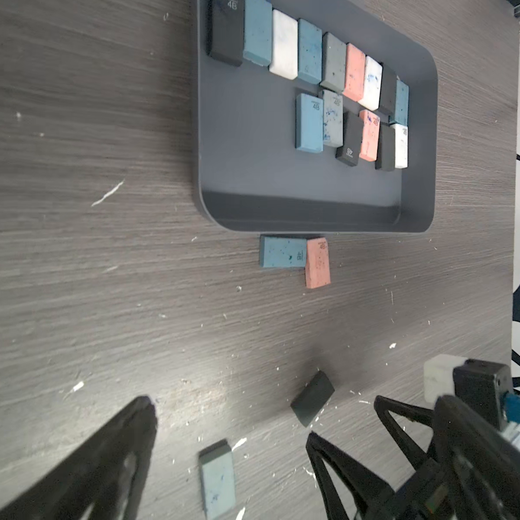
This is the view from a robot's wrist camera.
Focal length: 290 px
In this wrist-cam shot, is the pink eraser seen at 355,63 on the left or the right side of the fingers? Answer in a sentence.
From the hand's current position, the pink eraser seen at 355,63 is to the right.
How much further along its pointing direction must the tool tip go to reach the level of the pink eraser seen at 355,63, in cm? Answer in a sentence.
The forward offset of the pink eraser seen at 355,63 from the gripper's fingertips along the approach axis is 27.8 centimeters.
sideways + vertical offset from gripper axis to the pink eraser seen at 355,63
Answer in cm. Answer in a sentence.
In the gripper frame, pointing the fingers straight at the pink eraser seen at 355,63 calls for a shift of 6.7 centimeters to the right and 11.3 centimeters up.
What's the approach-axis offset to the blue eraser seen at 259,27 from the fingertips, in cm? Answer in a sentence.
The axial distance from the jaws to the blue eraser seen at 259,27 is 21.8 centimeters.
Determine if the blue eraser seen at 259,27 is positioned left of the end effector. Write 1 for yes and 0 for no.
1
